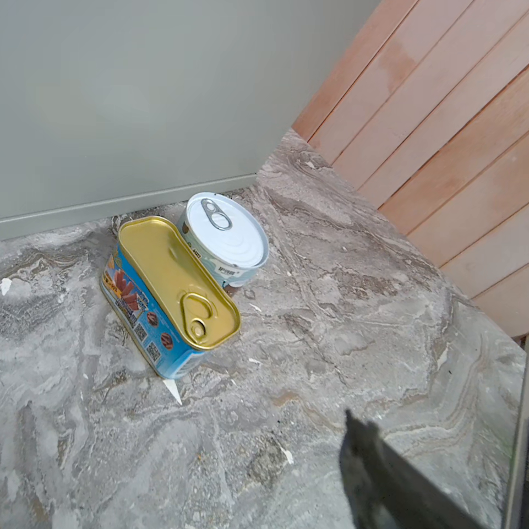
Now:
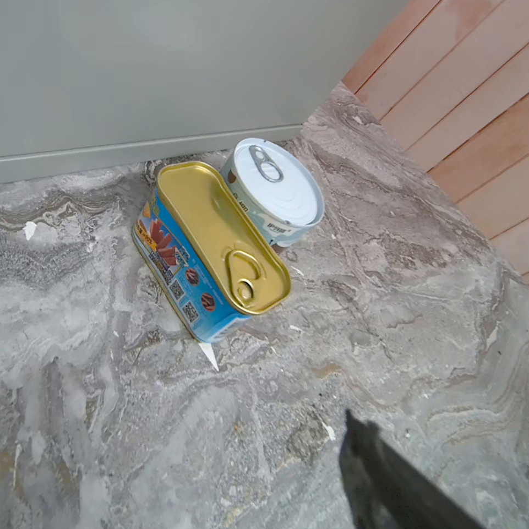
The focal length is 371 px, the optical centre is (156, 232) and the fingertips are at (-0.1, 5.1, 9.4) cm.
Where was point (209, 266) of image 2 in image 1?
[166, 309]
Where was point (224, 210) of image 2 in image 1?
[180, 257]
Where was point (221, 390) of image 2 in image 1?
[184, 422]
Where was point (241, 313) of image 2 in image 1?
[195, 349]
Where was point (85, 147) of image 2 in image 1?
[55, 208]
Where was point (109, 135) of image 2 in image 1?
[77, 196]
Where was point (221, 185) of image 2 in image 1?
[177, 236]
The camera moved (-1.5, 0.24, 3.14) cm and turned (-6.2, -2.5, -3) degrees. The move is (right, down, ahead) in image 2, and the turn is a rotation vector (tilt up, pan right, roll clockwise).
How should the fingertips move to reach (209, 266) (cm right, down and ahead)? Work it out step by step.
Match in image 1: (166, 309)
Lens distortion: small
Without the rotation = (166, 309) rotated by (6.2, 2.5, 3) degrees = (179, 269)
Parallax in x = 179 - 209 = -30 px
Pixels from centre = 179 - 156 = 23 px
Depth = (focal length * move right - pixels from centre * move ahead) / parallax = (371 * (-1.5) - 23 * 3.14) / (-30) = (-556.5 - 72.22) / (-30) = -628.72 / (-30) = 21.0 cm
Right of the camera = (x - centre x) * depth / focal length = (209 - 156) * 21.0 / 371 = 3.0 cm
Down from the camera = (y - centre y) * depth / focal length = (266 - 232) * 21.0 / 371 = 1.9 cm
From the fingertips = (right, down, depth) - fingertips = (3.0, 1.9, 21.0) - (-0.1, 5.1, 9.4) = (3.1, -3.2, 11.6) cm
Between the fingers? no
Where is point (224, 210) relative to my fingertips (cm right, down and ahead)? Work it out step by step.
Match in image 1: (180, 257)
Lens distortion: small
Without the rotation = (180, 257) rotated by (6.2, 2.5, 3) degrees = (196, 218)
Parallax in x = 196 - 224 = -28 px
Pixels from centre = 196 - 156 = 40 px
Depth = (focal length * move right - pixels from centre * move ahead) / parallax = (371 * (-1.5) - 40 * 3.14) / (-28) = (-556.5 - 125.6) / (-28) = -682.1 / (-28) = 24.4 cm
Right of the camera = (x - centre x) * depth / focal length = (224 - 156) * 24.4 / 371 = 4.5 cm
Down from the camera = (y - centre y) * depth / focal length = (210 - 232) * 24.4 / 371 = -1.4 cm
From the fingertips = (right, down, depth) - fingertips = (4.5, -1.4, 24.4) - (-0.1, 5.1, 9.4) = (4.6, -6.5, 15.0) cm
Between the fingers? no
